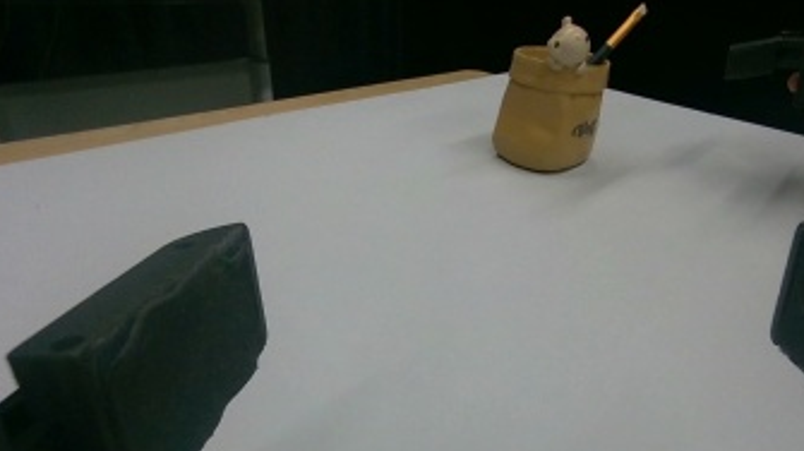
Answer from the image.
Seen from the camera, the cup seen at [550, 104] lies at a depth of 36.4 centimetres.
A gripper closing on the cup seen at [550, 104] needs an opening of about 7.3 centimetres.
